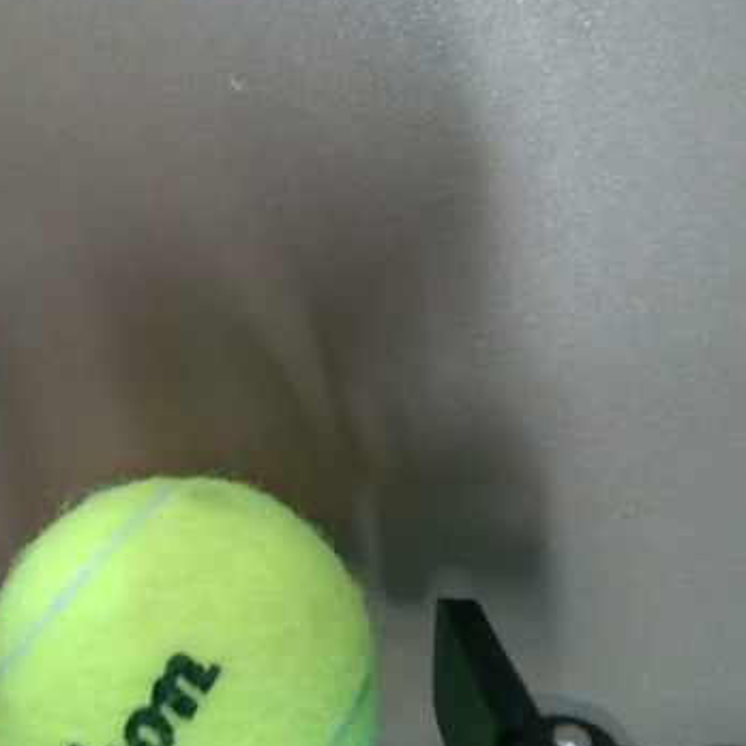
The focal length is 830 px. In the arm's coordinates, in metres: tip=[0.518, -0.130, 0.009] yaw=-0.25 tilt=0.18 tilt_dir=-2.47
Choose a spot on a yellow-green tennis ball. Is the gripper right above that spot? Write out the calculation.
Yellow-green tennis ball: pixel (178, 678)
Going straight down, the gripper lands at: (199, 618)
Offset right in the image ≈ 0.003 m
Offset up in the image ≈ 0.015 m, after correcting for the viewing angle (in raw pixels, the point is below the landing spot)
Image right, in the arm's axes = (cos(yaw), sin(yaw)) = (cos(-0.25), sin(-0.25)) = (0.969, -0.247)
Image up, in the arm's axes = (-sin(yaw), cos(yaw)) = (0.247, 0.969)
Move = offset right × image right + offset up × image up = 0.003 × (0.969, -0.247) + 0.015 × (0.247, 0.969) = (0.007, 0.014) m
New position = tip + move = (0.518, -0.130) + (0.007, 0.014) = (0.525, -0.116) m
Length of the move = √(0.007² + 0.014²) = 0.016 m
Lined up (within 0.02 m)? 0.016 < 0.02, so yes
